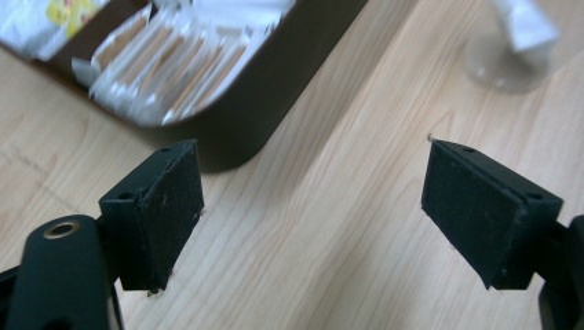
the surface at (108, 226) distance to camera - 0.068 m
depth at the surface at (170, 28) - 0.173 m
the surface at (416, 245) camera distance - 0.158 m
